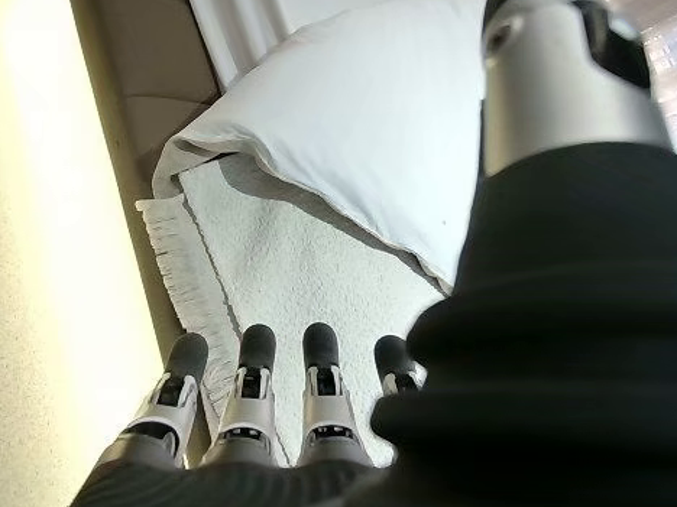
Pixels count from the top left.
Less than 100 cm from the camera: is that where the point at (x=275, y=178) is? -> Yes
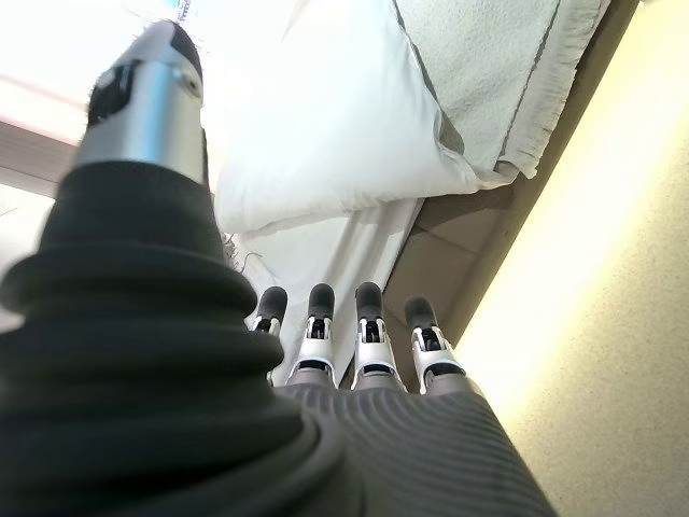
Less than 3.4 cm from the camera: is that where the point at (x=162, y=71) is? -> No
